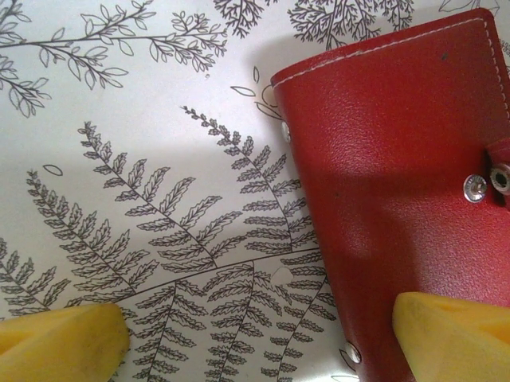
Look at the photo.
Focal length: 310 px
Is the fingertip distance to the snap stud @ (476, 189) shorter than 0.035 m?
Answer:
no
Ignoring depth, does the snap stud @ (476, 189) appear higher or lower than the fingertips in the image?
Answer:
higher
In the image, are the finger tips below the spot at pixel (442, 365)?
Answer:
no
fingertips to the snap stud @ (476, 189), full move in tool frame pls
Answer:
0.064 m right, 0.032 m up, 0.015 m forward
